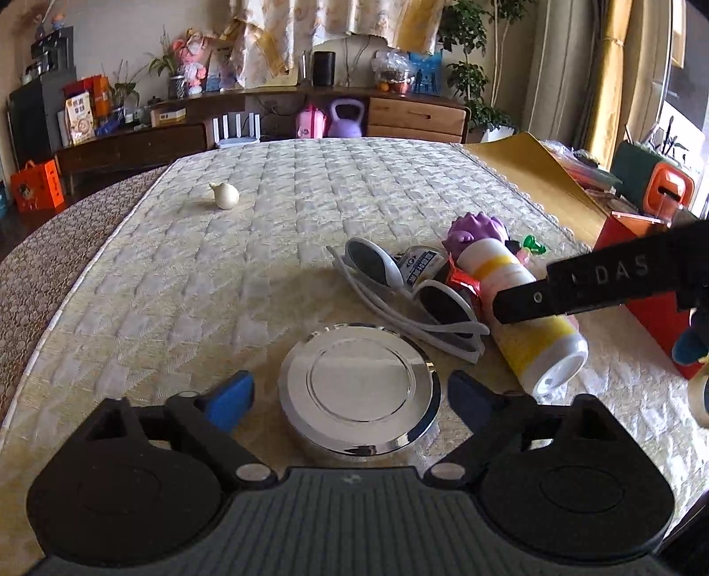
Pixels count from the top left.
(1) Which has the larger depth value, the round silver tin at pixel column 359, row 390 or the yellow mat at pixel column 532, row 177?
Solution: yellow mat
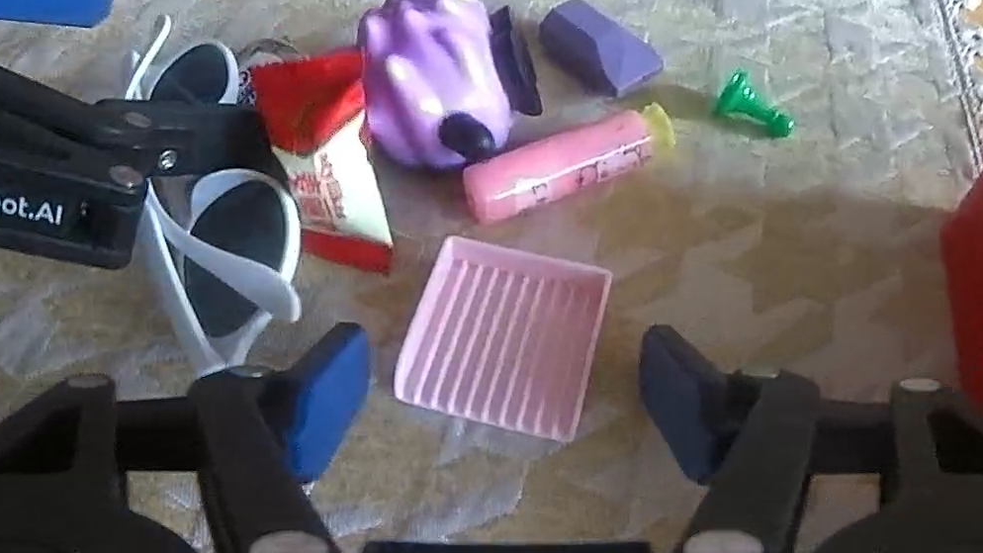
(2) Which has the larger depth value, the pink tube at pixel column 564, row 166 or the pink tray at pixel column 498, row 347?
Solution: pink tube
